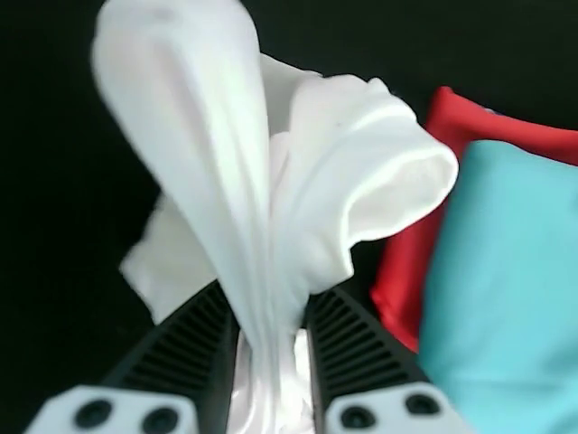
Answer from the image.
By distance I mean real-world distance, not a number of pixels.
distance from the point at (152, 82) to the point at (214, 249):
4.7 cm
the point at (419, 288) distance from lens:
20.5 cm
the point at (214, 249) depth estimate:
11.3 cm
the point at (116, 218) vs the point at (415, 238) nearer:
the point at (415, 238)
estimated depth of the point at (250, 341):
11.5 cm
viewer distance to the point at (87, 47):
26.3 cm
